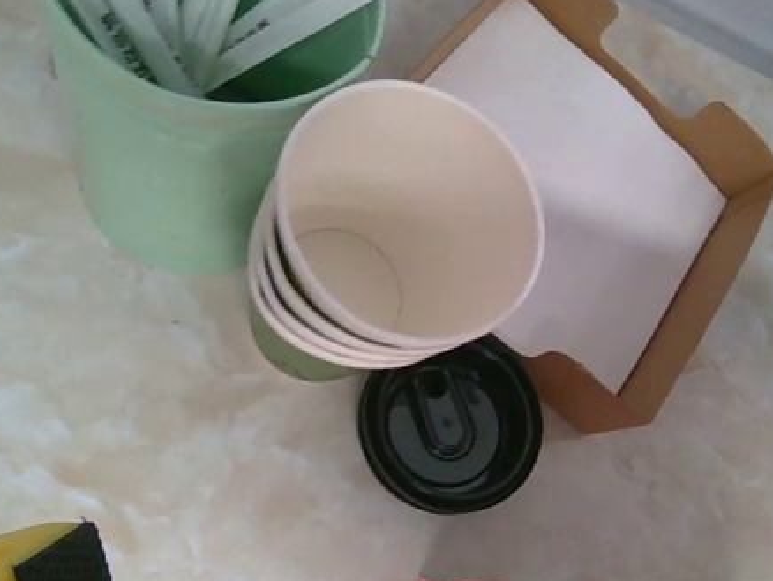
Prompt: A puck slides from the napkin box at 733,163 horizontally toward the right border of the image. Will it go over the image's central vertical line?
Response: no

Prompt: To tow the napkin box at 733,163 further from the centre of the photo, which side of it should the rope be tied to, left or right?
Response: right

